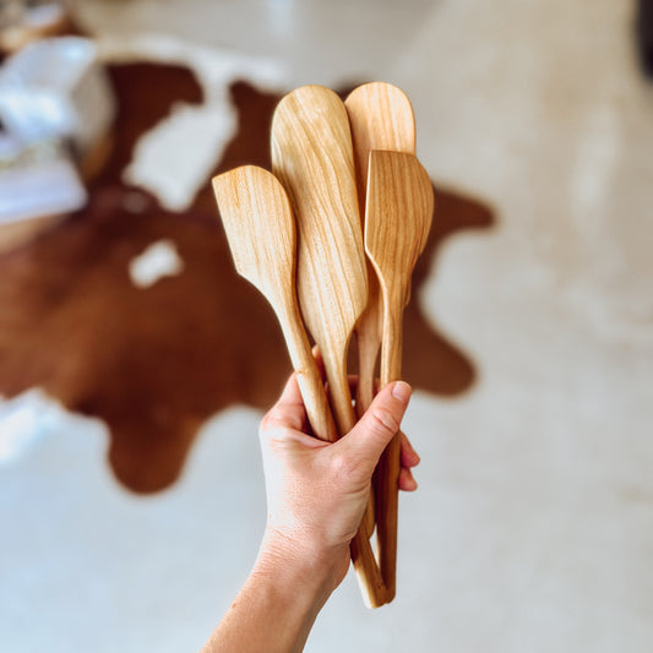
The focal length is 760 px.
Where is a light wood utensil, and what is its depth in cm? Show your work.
Pixel: (327, 251)
Endpoints: (305, 86), (371, 604)
Span in pixels = √((371 - 305)² + (604 - 86)²) = 522 px
True span ≈ 31.0 cm
Depth = focal length · true span / span in pixels = 760 · 31.0 / 522 = 45.1 cm
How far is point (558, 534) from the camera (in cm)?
66.8
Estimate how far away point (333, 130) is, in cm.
45.2
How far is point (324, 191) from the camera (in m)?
0.449
